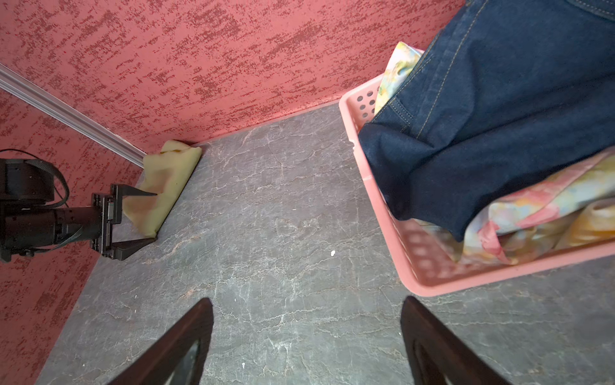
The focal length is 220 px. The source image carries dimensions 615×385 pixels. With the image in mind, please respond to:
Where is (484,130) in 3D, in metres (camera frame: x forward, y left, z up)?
(0.232, -0.196, 0.059)

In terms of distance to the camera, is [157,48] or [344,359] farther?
[157,48]

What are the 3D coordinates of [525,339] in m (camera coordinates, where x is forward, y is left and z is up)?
(0.191, -0.198, -0.125)

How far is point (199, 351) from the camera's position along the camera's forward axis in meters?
0.085

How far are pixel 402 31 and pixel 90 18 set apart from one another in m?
0.535

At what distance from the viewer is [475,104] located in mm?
234

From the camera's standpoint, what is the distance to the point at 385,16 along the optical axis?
1.074ft

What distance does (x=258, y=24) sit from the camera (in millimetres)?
355

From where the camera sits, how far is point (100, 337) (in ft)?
1.425

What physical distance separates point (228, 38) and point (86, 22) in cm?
25.5

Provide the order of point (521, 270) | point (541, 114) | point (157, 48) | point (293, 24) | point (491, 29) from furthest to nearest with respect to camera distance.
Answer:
point (157, 48) > point (293, 24) > point (491, 29) > point (541, 114) > point (521, 270)

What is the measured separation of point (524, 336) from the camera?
192 mm

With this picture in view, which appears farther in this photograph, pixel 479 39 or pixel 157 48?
pixel 157 48

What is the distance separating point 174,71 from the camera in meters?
0.450

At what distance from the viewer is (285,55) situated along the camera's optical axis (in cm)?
39.6

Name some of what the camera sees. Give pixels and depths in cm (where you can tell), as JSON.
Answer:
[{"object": "olive-green skirt", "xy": [170, 187], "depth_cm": 53.0}, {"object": "dark denim skirt", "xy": [499, 116], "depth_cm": 22.9}, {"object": "pink basket", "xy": [432, 280]}, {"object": "flowered pastel skirt", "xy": [532, 207], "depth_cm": 17.3}]

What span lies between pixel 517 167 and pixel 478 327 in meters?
0.147

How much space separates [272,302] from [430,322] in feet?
0.893
